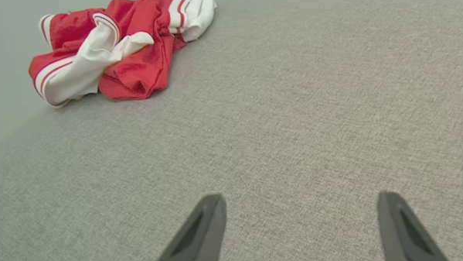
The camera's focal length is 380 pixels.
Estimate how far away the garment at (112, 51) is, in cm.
39.2
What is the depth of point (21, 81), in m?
0.712
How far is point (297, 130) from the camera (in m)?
0.261
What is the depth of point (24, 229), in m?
0.287
